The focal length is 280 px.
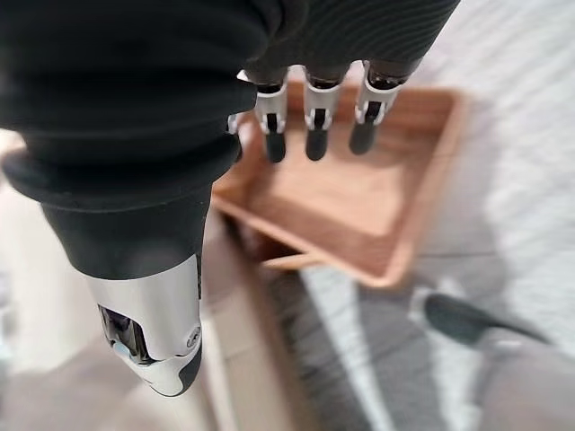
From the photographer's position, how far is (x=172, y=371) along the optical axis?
0.304 ft

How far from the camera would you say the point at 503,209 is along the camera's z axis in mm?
505

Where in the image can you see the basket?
(422, 206)

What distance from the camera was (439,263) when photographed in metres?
0.531

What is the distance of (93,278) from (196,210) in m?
0.028

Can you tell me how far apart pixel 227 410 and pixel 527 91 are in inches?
29.62

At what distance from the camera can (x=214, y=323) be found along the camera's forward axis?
43.4 cm

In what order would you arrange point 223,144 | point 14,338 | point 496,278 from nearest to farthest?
point 223,144 → point 14,338 → point 496,278

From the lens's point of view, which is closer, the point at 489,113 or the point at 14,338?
the point at 14,338

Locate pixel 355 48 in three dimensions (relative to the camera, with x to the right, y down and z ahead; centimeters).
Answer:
(2.9, -6.5, 10.3)

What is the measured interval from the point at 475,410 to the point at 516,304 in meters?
0.182

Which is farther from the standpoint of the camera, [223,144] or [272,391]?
[272,391]

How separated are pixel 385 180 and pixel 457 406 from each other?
38.7 centimetres

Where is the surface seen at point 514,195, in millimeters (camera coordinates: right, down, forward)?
(421, -60, 503)

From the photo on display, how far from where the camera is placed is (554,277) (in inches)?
17.75

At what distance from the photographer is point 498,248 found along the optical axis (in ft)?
1.624

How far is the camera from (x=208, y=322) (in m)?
0.435

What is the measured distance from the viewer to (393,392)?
1.671 ft
